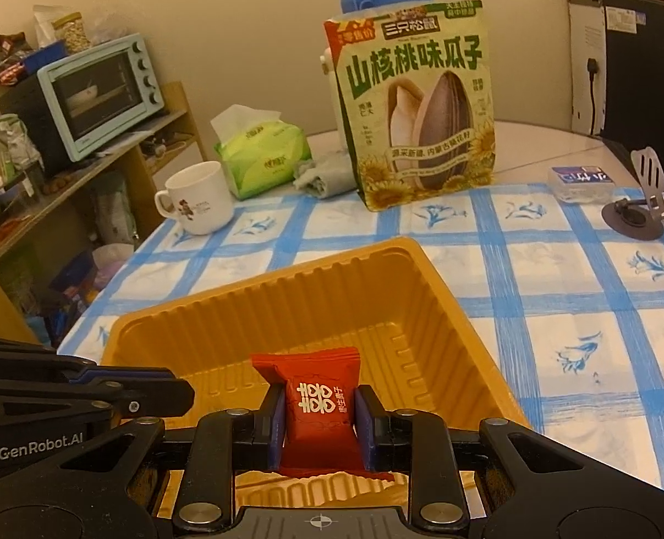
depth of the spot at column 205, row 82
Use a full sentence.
The spot at column 205, row 82 is at a depth of 1.221 meters.
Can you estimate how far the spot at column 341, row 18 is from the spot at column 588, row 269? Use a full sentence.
The spot at column 588, row 269 and the spot at column 341, row 18 sit about 0.359 meters from each other.
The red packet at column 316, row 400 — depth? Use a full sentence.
The distance between the lens and the red packet at column 316, row 400 is 0.127 meters.
